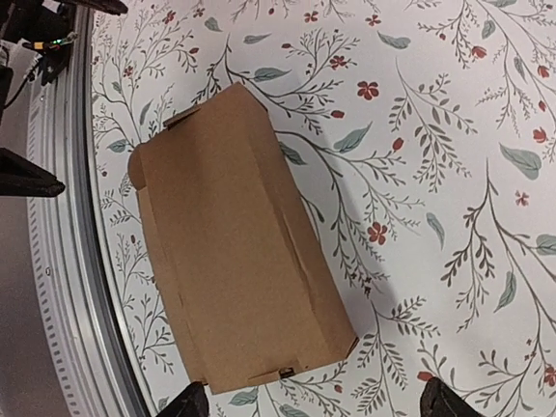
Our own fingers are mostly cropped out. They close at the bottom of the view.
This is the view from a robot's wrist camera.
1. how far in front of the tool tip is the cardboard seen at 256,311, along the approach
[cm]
7.8cm
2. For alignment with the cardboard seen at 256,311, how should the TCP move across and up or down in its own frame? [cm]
3.0cm to the left / 2.7cm down
